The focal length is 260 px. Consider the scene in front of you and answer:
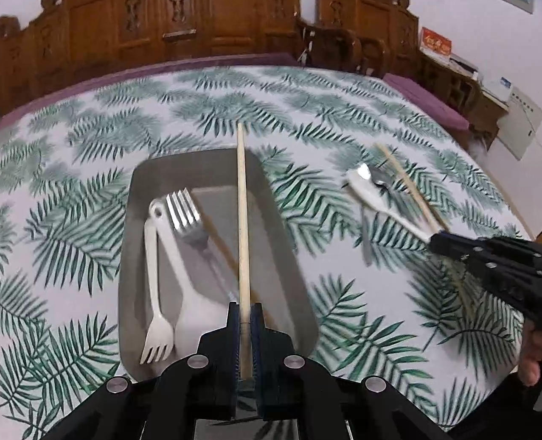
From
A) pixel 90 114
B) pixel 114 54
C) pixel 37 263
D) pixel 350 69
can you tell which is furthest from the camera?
pixel 114 54

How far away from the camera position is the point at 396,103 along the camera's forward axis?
23.14 inches

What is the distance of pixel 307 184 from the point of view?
1.021 feet

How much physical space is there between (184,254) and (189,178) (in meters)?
0.086

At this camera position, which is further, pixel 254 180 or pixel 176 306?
pixel 254 180

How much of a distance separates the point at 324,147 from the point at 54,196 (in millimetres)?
391

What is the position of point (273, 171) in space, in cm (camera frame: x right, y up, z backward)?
(0.4, 6.0, -32.1)

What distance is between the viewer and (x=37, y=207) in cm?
24.8

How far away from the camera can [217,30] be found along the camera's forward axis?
1000mm

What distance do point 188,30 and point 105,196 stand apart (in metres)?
1.138

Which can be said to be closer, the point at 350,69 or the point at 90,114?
the point at 90,114

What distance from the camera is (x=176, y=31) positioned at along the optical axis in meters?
0.946

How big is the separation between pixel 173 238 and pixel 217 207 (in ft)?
0.194

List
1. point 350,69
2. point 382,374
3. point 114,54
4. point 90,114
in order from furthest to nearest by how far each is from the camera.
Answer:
1. point 114,54
2. point 350,69
3. point 90,114
4. point 382,374

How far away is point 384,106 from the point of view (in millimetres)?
547

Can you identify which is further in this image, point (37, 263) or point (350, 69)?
point (350, 69)

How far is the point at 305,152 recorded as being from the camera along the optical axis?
14.04 inches

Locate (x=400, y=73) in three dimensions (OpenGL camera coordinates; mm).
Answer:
(823, 926, -1298)

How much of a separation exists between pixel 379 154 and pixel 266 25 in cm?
110.2

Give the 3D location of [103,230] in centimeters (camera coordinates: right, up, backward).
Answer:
(-17.6, -0.8, -23.6)

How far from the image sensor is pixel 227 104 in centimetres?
44.2

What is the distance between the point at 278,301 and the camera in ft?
0.686

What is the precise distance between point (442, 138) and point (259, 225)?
1.712 ft
